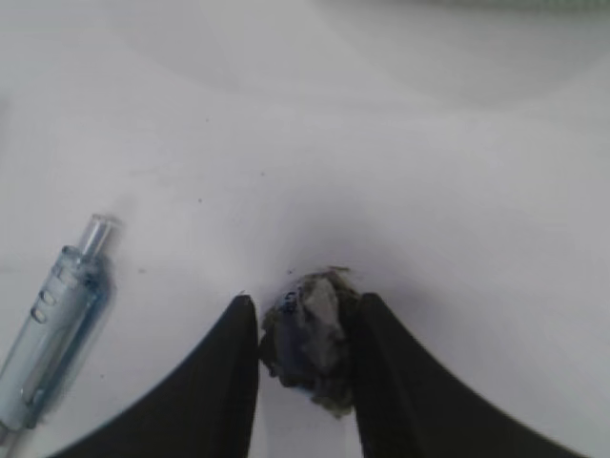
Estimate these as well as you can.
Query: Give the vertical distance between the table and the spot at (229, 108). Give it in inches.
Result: Measured up from the table, the spot at (229, 108) is at 0.0 inches.
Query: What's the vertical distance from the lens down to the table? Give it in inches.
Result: The camera is 5.2 inches above the table.
